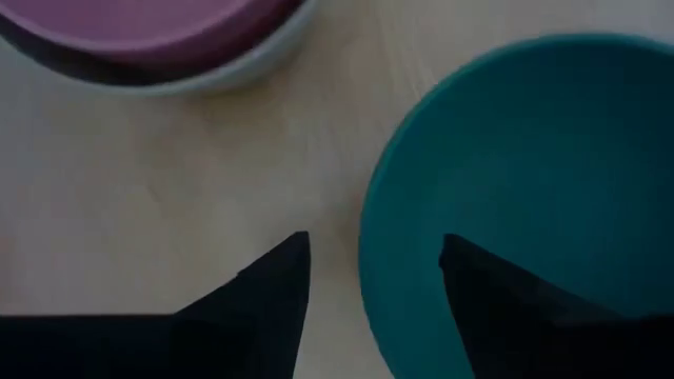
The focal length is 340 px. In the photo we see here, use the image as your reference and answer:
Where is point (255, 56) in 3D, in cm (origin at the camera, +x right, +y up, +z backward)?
(-3.0, 4.8, -12.2)

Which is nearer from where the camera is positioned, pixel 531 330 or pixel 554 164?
pixel 531 330

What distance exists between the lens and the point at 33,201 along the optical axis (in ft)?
0.64

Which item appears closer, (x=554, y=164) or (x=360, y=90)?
(x=554, y=164)

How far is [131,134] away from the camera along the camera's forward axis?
193 millimetres

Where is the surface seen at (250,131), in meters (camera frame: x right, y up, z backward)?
(-0.050, 0.033, -0.189)

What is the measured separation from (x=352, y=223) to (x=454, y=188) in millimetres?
57

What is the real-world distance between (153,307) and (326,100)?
0.15 metres

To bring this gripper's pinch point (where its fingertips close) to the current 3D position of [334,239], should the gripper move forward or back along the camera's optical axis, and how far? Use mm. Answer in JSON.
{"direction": "forward", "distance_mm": 74}

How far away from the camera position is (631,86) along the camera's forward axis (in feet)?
0.40

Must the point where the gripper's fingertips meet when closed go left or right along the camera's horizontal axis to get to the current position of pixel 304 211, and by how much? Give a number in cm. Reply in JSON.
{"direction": "left", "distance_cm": 2.9}

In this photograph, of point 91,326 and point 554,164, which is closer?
point 91,326

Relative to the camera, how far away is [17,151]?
0.20m

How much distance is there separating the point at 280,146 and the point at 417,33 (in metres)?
0.10

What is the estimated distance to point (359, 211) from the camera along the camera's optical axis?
0.601 feet

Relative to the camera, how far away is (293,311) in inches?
3.30

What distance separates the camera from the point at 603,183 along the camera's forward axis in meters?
0.15

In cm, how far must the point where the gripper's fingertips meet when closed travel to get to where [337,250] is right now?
7.5

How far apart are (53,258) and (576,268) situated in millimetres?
273

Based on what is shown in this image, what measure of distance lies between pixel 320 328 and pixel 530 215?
0.12 meters

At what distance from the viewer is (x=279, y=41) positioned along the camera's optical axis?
0.403 ft

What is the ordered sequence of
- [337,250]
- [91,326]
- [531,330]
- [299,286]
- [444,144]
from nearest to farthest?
[91,326]
[531,330]
[299,286]
[444,144]
[337,250]

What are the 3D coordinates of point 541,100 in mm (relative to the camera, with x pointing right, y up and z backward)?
(79, 36, -133)

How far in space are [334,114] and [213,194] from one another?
80mm

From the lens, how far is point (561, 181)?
15.1cm

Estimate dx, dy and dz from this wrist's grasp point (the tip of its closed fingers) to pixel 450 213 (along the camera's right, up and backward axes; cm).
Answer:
(3.9, 0.9, -4.4)

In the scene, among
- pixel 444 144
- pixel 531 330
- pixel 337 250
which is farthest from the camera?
pixel 337 250
